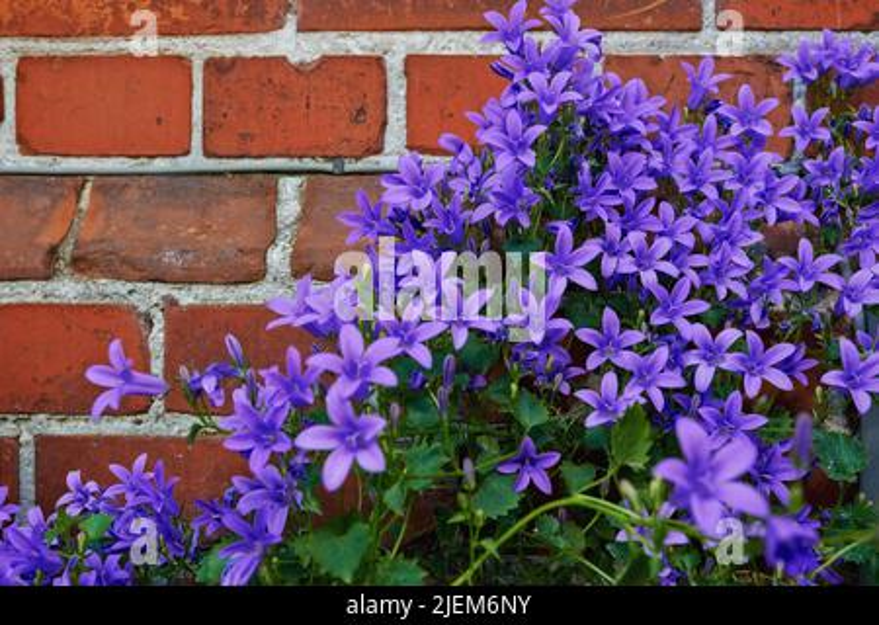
1. Tell me the width of the green leaf seen at [338, 549] in the real world. Reply in plain English.
Around 2.3cm across.
2. Give your best guess for how wide the purple flower seen at [711, 477] is. Reply in plain English.
3.3cm or so.
3. Depth to the purple flower seen at [711, 477], please. Reply in plain English.
Roughly 57.9cm.
